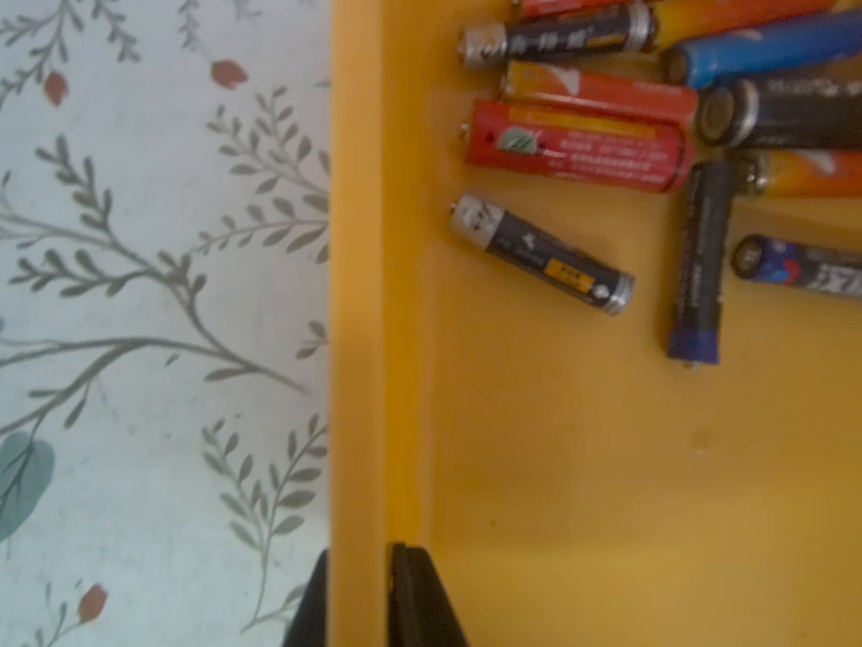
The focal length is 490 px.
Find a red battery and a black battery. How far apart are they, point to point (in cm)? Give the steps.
Red battery: at (525, 139), depth ~ 10.7 cm
Black battery: at (506, 235), depth ~ 10.9 cm
Offset in the image plane ~ 2.0 cm
Depth offset = 10.9 - 10.7 = 0.2 cm
Distance = sqrt(offset in the image plane**2 + depth offset**2) = sqrt(2.0**2 + 0.2**2) = 2.0 cm
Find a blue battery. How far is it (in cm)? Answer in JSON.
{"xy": [815, 39], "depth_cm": 11.1}
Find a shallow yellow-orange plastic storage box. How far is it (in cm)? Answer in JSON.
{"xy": [767, 547], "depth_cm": 11.1}
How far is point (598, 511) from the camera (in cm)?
11.2
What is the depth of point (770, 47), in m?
0.110
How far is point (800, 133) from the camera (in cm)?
10.8
